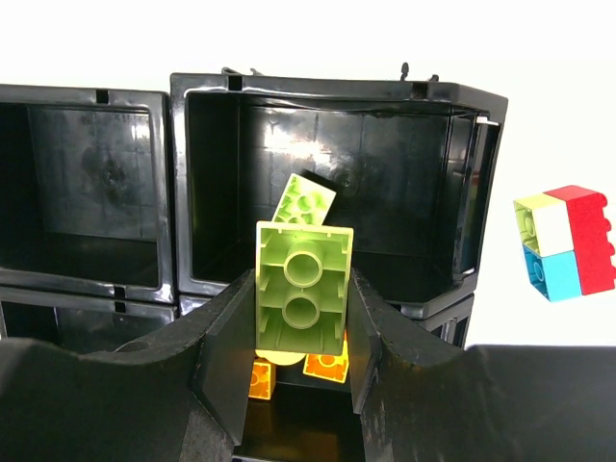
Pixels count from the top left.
In this picture, how far from the camera is the surface at (38, 112) (inches)? Just the number.
11.1
Please give distance of the surface at (38, 112) from the surface at (118, 242). Report lengths in inches. Just the number.
4.5
How far is the surface at (538, 303) located from the surface at (22, 78) (inches)? Just the number.
16.4
So how far is the surface at (348, 246) from the surface at (19, 67) (inches)? Just the number.
11.8
What depth would a depth sensor at the camera report for the surface at (22, 78) (inches)? Just the number.
11.0
